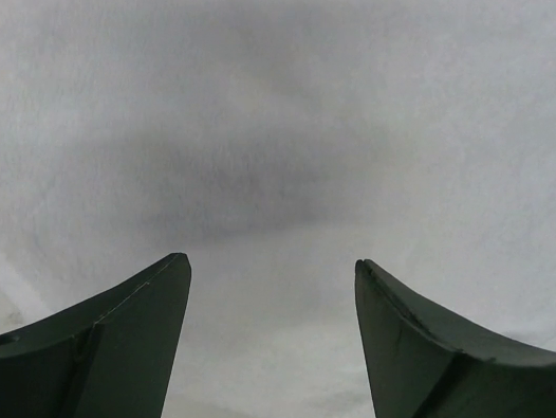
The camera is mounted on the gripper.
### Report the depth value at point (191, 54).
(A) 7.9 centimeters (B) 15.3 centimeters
B

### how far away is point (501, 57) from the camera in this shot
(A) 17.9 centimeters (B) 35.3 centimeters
A

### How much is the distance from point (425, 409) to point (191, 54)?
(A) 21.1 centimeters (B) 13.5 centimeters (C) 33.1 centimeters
B

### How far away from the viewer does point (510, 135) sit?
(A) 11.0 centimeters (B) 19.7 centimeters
B

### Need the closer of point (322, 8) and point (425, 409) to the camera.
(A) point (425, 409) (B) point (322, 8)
A

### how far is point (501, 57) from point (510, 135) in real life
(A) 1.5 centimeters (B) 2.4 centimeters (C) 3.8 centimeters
C

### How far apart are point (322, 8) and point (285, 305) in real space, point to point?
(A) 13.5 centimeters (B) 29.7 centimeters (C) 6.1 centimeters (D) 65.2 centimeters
A

